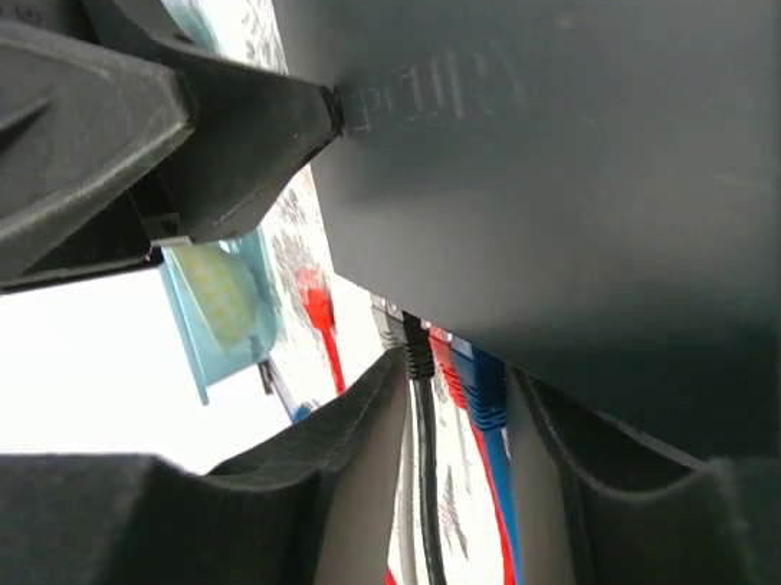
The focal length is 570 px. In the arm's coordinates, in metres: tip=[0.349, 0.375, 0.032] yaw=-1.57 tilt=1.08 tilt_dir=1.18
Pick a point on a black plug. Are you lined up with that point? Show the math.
Black plug: pixel (419, 354)
Going straight down, the gripper lands at: (458, 359)
Gap right in the image ~ -0.017 m
Gap up in the image ~ -0.008 m
Image right, in the arm's axes = (cos(yaw), sin(yaw)) = (cos(-1.57), sin(-1.57)) = (0.001, -1.000)
Image up, in the arm's axes = (-sin(yaw), cos(yaw)) = (1.000, 0.001)
Move = gap right * image right + gap up * image up = -0.017 * (0.001, -1.000) + (-0.008) * (1.000, 0.001) = (-0.008, 0.017) m
New position = tip + move = (0.349, 0.375) + (-0.008, 0.017) = (0.341, 0.392) m
Distance to move = sqrt((-0.008)**2 + 0.017**2) = 0.019 m
Lined up (within 0.02 m)? 0.019 < 0.02, so yes
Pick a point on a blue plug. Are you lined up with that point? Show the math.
Blue plug: pixel (482, 394)
Going straight down, the gripper lands at: (458, 359)
Gap right in the image ~ 0.011 m
Gap up in the image ~ -0.004 m
Image right, in the arm's axes = (cos(yaw), sin(yaw)) = (cos(-1.57), sin(-1.57)) = (0.001, -1.000)
Image up, in the arm's axes = (-sin(yaw), cos(yaw)) = (1.000, 0.001)
Move = gap right * image right + gap up * image up = 0.011 * (0.001, -1.000) + (-0.004) * (1.000, 0.001) = (-0.004, -0.011) m
New position = tip + move = (0.349, 0.375) + (-0.004, -0.011) = (0.345, 0.364) m
Distance to move = sqrt((-0.004)**2 + (-0.011)**2) = 0.012 m
Lined up (within 0.02 m)? 0.012 < 0.02, so yes
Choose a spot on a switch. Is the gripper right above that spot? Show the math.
Switch: pixel (576, 153)
Going straight down, the gripper lands at: (458, 359)
Gap right in the image ~ 0.050 m
Gap up in the image ~ 0.071 m
Image right, in the arm's axes = (cos(yaw), sin(yaw)) = (cos(-1.57), sin(-1.57)) = (0.001, -1.000)
Image up, in the arm's axes = (-sin(yaw), cos(yaw)) = (1.000, 0.001)
Move = gap right * image right + gap up * image up = 0.050 * (0.001, -1.000) + 0.071 * (1.000, 0.001) = (0.071, -0.050) m
New position = tip + move = (0.349, 0.375) + (0.071, -0.050) = (0.420, 0.325) m
Distance to move = sqrt(0.071**2 + (-0.050)**2) = 0.087 m
Lined up (within 0.02 m)? 0.087 >= 0.02, so no
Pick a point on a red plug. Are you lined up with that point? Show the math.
Red plug: pixel (450, 368)
Going straight down, the gripper lands at: (458, 359)
Gap right in the image ~ -0.004 m
Gap up in the image ~ -0.006 m
Image right, in the arm's axes = (cos(yaw), sin(yaw)) = (cos(-1.57), sin(-1.57)) = (0.001, -1.000)
Image up, in the arm's axes = (-sin(yaw), cos(yaw)) = (1.000, 0.001)
Move = gap right * image right + gap up * image up = -0.004 * (0.001, -1.000) + (-0.006) * (1.000, 0.001) = (-0.006, 0.004) m
New position = tip + move = (0.349, 0.375) + (-0.006, 0.004) = (0.343, 0.379) m
Distance to move = sqrt((-0.006)**2 + 0.004**2) = 0.007 m
Lined up (within 0.02 m)? 0.007 < 0.02, so yes
